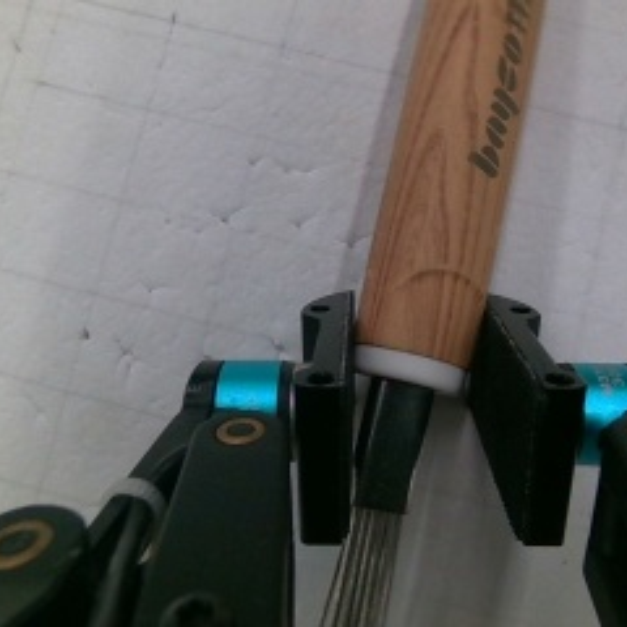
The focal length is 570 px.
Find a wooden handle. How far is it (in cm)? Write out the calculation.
Position in the image: (434, 241)
Edges: (393, 161), (508, 186)
Apparent size = √((508 − 393)² + (186 − 161)²) = 118 px
Physical size ≈ 1.8 cm
Depth = focal length × physical size / apparent size = 570 × 1.8 / 118 = 8.7 cm
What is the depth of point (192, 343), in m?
0.112
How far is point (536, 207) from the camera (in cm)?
11.4
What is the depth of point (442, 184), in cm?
8.3
